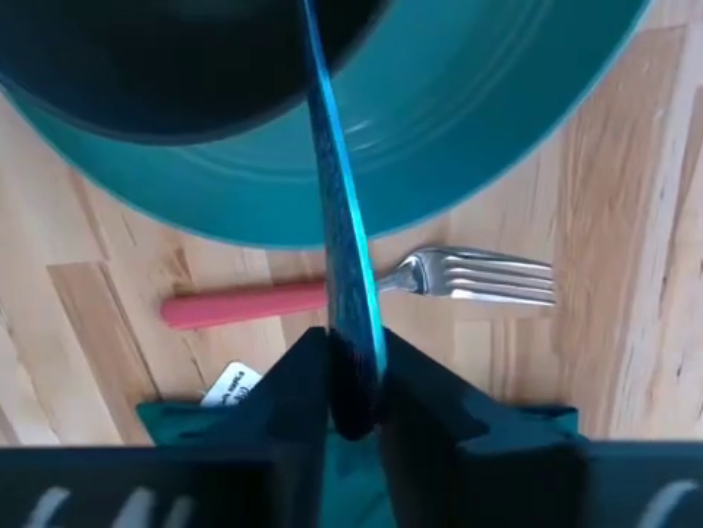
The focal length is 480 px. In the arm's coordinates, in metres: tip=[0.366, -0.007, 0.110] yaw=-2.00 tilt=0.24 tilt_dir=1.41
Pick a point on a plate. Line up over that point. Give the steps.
Plate: pixel (467, 74)
Spot straight below the gripper: (352, 345)
Offset right in the image: about 0.026 m
Offset up in the image: about 0.054 m
Image right, in the arm's axes = (cos(yaw), sin(yaw)) = (cos(-2.00), sin(-2.00)) = (-0.416, -0.909)
Image up, in the arm's axes = (-sin(yaw), cos(yaw)) = (0.909, -0.416)
Move = offset right * image right + offset up * image up = 0.026 * (-0.416, -0.909) + 0.054 * (0.909, -0.416) = (0.038, -0.046) m
Target = tip + move = (0.366, -0.007) + (0.038, -0.046) = (0.404, -0.053) m
Distance to move = sqrt(0.038^2 + (-0.046)^2) = 0.060 m
Lined up before moving (within 0.02 m)? 0.060 >= 0.02, so no
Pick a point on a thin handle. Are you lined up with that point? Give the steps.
Thin handle: pixel (230, 307)
Spot straight below the gripper: (352, 345)
Offset right in the image: about -0.078 m
Offset up in the image: about -0.062 m (as if seen from straight overhead; perspective puts the point's pixel above the landing spot)
Image right, in the arm's axes = (cos(yaw), sin(yaw)) = (cos(-2.00), sin(-2.00)) = (-0.416, -0.909)
Image up, in the arm's axes = (-sin(yaw), cos(yaw)) = (0.909, -0.416)
Move = offset right * image right + offset up * image up = -0.078 * (-0.416, -0.909) + (-0.062) * (0.909, -0.416) = (-0.024, 0.097) m
Target = tip + move = (0.366, -0.007) + (-0.024, 0.097) = (0.342, 0.090) m
Distance to move = sqrt((-0.024)^2 + 0.097^2) = 0.100 m
Lined up (within 0.02 m)? 0.100 >= 0.02, so no
